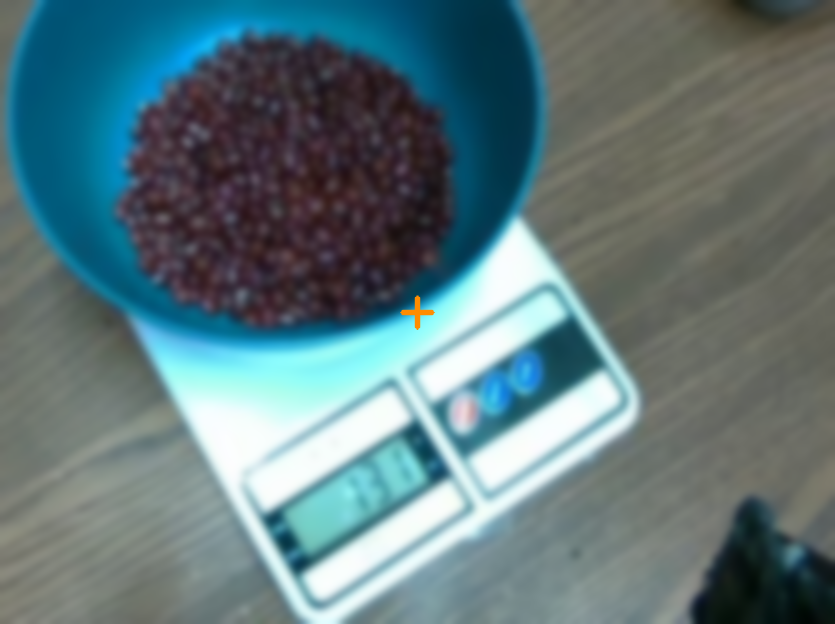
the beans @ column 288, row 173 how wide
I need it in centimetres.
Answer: 12.7
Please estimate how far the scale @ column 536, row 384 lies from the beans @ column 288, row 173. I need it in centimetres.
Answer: 12.4
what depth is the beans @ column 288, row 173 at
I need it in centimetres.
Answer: 30.1
